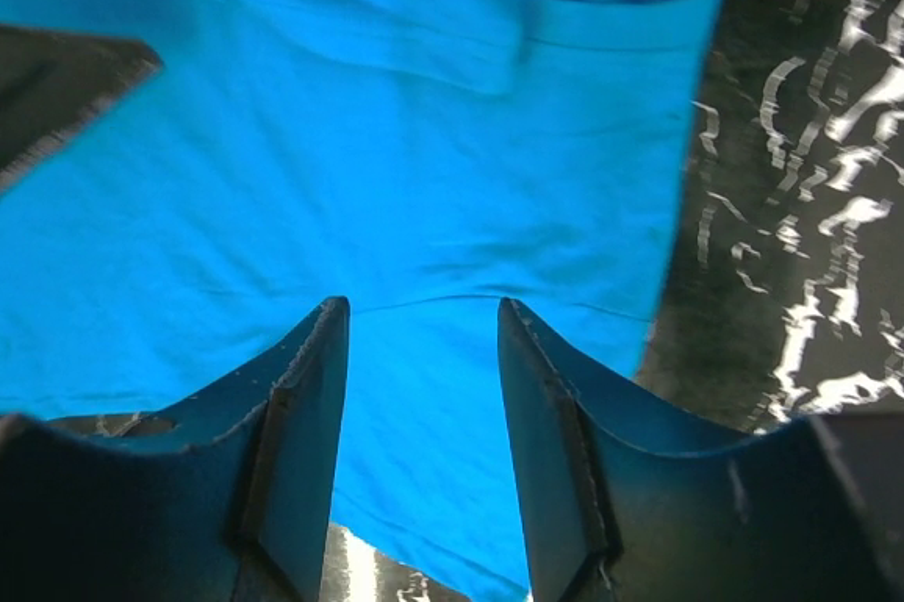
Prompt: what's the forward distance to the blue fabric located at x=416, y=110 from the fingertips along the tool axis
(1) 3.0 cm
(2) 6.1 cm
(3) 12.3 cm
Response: (3) 12.3 cm

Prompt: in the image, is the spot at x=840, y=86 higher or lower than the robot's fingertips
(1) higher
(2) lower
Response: (1) higher

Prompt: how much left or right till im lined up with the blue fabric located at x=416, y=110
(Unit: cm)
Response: left by 0.3 cm

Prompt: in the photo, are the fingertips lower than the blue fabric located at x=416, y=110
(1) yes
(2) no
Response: (1) yes

